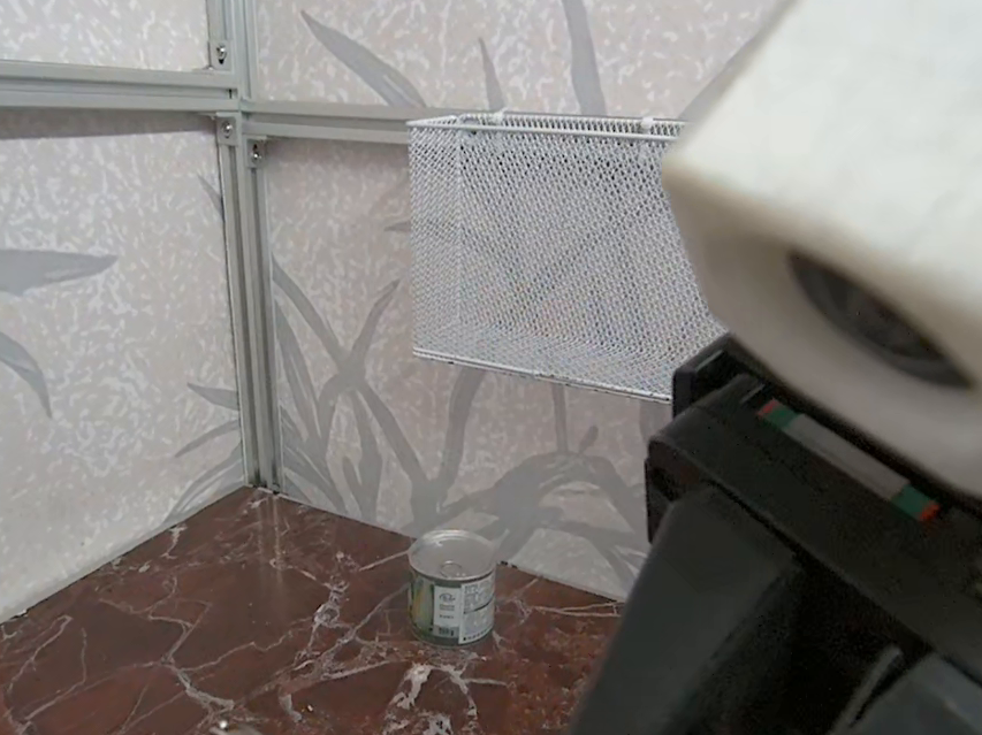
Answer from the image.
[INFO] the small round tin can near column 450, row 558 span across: 0.068m
